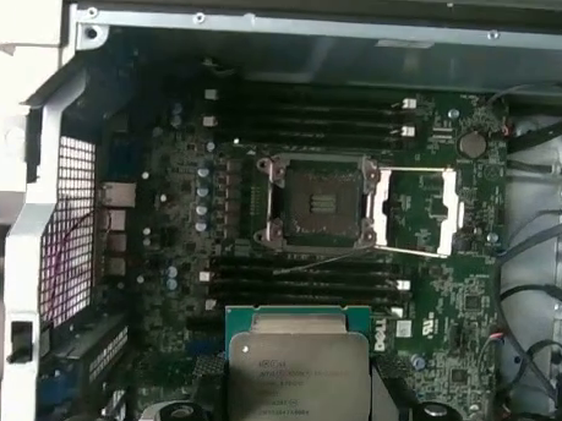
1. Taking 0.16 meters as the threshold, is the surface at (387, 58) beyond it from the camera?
Yes.
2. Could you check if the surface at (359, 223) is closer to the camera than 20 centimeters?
No.
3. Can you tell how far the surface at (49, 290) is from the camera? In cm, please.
Its depth is about 26.7 centimeters.
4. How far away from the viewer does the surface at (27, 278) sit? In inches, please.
Approximately 8.7 inches.
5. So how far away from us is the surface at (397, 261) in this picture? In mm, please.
It's about 383 millimeters away.
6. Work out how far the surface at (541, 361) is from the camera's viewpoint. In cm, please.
It's about 40.7 centimeters away.
